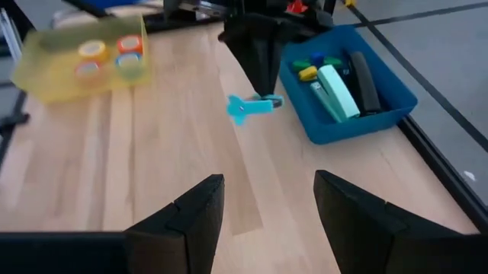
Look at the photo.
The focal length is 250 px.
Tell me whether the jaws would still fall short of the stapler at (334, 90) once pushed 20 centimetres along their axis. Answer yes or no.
Yes.
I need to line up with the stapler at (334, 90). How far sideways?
Right 15.3 centimetres.
